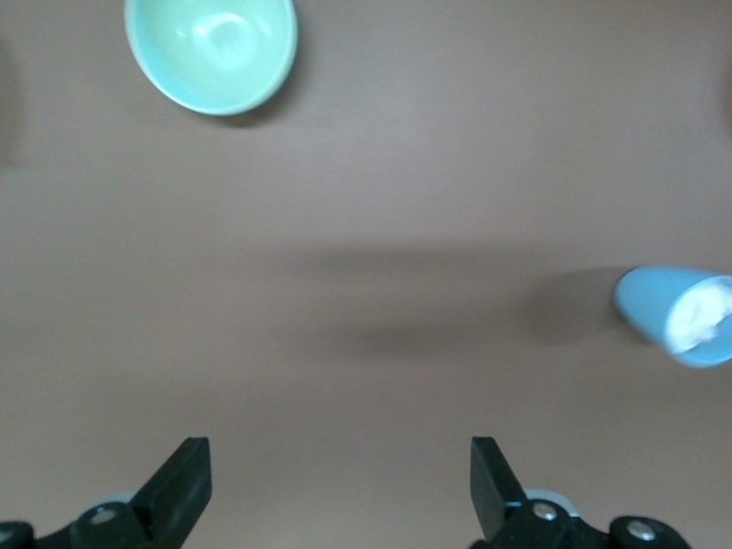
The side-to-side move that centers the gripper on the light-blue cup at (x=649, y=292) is 0.277 m right.
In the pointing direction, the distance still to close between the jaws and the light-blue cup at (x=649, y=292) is 0.260 m.
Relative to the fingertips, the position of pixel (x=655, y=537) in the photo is lower.
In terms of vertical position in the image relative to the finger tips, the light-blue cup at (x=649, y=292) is further up.
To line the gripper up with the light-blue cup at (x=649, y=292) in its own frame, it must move 0.028 m up.
